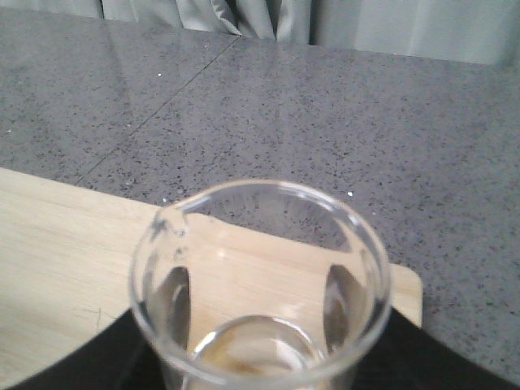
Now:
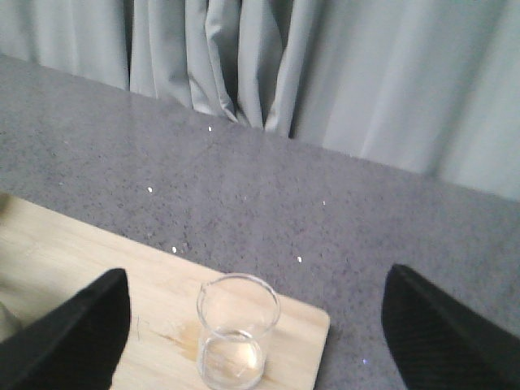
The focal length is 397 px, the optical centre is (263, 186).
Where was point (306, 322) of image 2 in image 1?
hidden
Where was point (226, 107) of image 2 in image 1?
[223, 16]
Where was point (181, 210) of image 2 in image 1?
[173, 146]
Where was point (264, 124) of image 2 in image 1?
[275, 32]
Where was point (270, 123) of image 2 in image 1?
[282, 28]
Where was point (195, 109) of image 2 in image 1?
[186, 27]
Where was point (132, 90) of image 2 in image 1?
[106, 17]
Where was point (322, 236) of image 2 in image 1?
[377, 157]
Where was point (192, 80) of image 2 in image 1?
out of view
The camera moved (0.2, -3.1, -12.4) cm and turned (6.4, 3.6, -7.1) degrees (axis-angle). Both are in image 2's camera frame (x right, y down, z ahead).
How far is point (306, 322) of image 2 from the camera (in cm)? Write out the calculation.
Match in image 1: hidden, so can't triangulate
Depth ≈ 30.1 cm
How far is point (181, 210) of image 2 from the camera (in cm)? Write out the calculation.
Match in image 1: (173, 146)
Lens distortion: small
Corrected for the turn = (173, 146) rotated by (-6.4, -3.6, 7.1) degrees = (150, 178)
Shift in y = 178 - 210 = -32 px
Pixels from centre = 178 - 186 = -8 px
Depth = (focal length × move down - pixels from centre × move ahead) / shift = (397 × (-3.1) - (-8) × (-12.4)) / (-32) = (-1230.7 - 99.2) / (-32) = -1329.9 / (-32) = 41.6 cm
